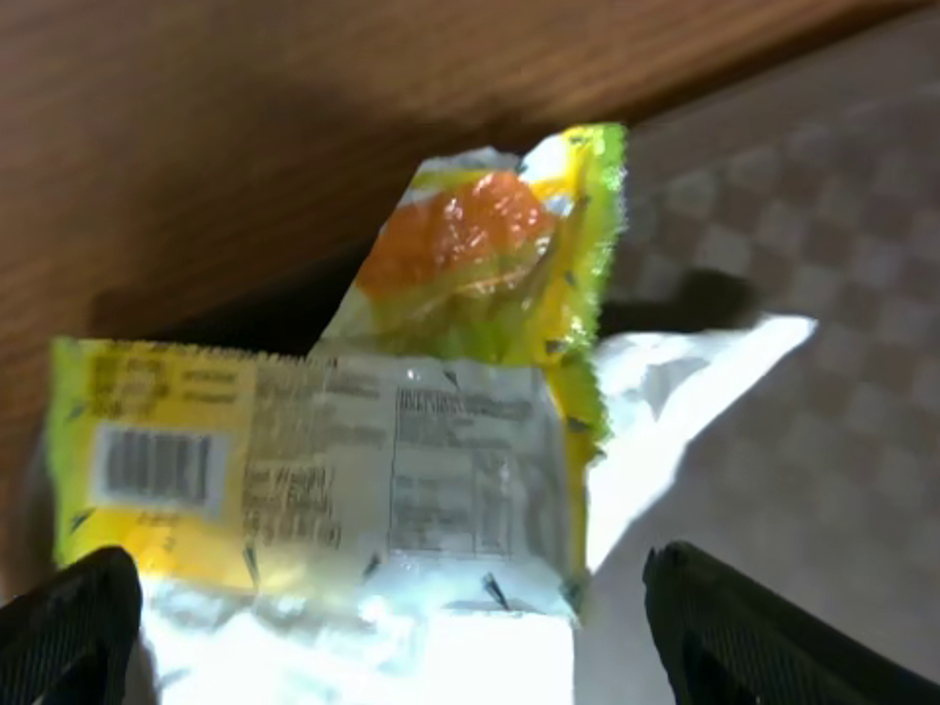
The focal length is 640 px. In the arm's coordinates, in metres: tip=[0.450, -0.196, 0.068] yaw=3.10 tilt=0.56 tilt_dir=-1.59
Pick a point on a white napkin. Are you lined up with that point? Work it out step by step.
White napkin: pixel (682, 392)
Spot straight below the gripper: (393, 534)
Error right in the picture ≈ 0.066 m
Error up in the picture ≈ 0.031 m
Picture right, in the arm's axes = (cos(yaw), sin(yaw)) = (cos(3.10), sin(3.10)) = (-0.999, 0.042)
Picture up, in the arm's axes = (-sin(yaw), cos(yaw)) = (-0.042, -0.999)
Move = error right × picture right + error up × picture up = 0.066 × (-0.999, 0.042) + 0.031 × (-0.042, -0.999) = (-0.067, -0.028) m
Target = tip + move = (0.450, -0.196) + (-0.067, -0.028) = (0.383, -0.224) m
Length of the move = √((-0.067)² + (-0.028)²) = 0.073 m
Lined up (within 0.02 m)? 0.073 ≥ 0.02, so no
